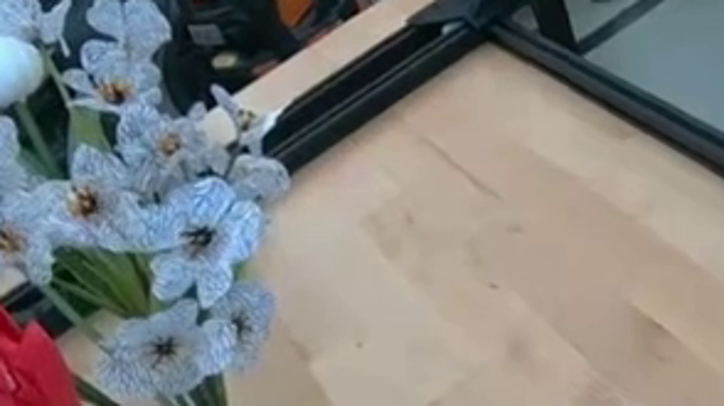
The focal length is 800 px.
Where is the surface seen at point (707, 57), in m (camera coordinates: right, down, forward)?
(0.829, -0.357, 1.839)

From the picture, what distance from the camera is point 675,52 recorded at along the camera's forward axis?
6.262 ft

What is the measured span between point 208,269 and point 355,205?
43.4cm

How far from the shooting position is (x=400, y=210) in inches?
25.00

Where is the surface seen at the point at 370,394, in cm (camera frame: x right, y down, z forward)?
(0.6, 12.5, 51.6)

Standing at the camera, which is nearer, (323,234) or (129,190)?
(129,190)

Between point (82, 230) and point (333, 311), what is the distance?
0.367 metres

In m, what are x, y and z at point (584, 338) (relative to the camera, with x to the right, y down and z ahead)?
(0.136, 0.082, 0.469)

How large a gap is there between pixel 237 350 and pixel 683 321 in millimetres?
302

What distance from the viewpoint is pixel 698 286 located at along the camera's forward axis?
0.455m

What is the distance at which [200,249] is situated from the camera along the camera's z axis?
234mm

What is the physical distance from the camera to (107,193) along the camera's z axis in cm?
23.4

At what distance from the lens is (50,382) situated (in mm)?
176

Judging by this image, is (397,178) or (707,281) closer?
(707,281)

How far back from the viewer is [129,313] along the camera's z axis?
0.250 metres

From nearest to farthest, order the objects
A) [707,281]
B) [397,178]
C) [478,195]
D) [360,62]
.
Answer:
[707,281], [478,195], [397,178], [360,62]

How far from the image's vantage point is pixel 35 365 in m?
0.173

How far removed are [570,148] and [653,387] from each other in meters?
0.228

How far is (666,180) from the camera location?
1.739 feet

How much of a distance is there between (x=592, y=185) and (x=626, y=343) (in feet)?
0.477

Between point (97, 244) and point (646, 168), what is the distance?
1.358 ft

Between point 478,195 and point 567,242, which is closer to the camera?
point 567,242

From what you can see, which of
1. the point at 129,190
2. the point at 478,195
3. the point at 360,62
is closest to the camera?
the point at 129,190
